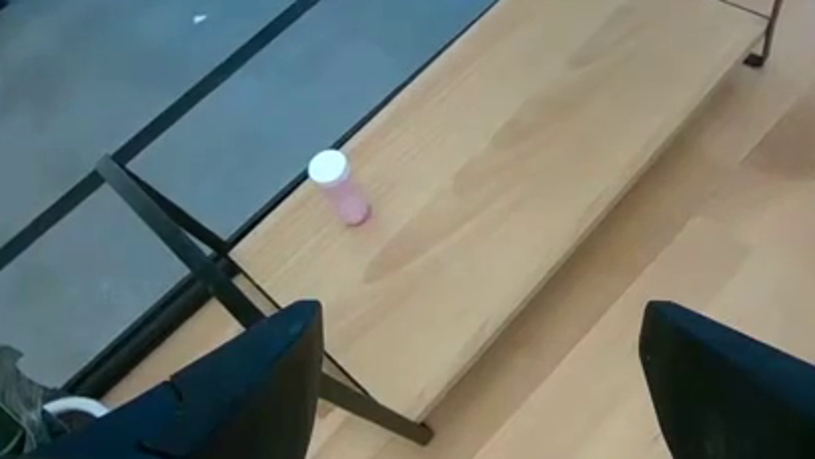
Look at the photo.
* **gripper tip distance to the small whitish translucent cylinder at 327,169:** 0.34 m
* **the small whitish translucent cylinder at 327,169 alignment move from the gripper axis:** left 0.07 m and down 0.06 m
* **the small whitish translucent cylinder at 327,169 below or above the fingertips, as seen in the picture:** above
